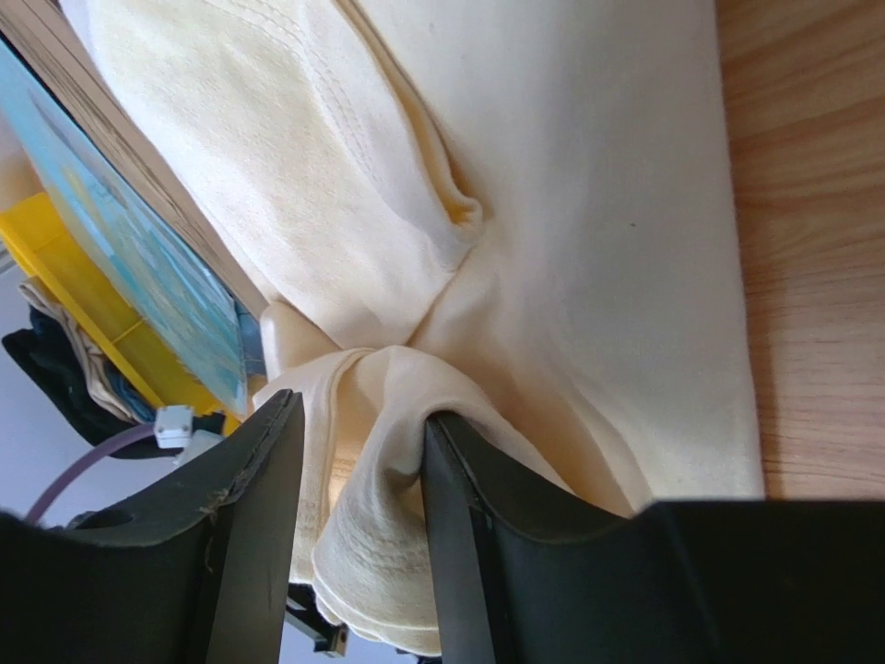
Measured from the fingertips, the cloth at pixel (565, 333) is 5 cm away.
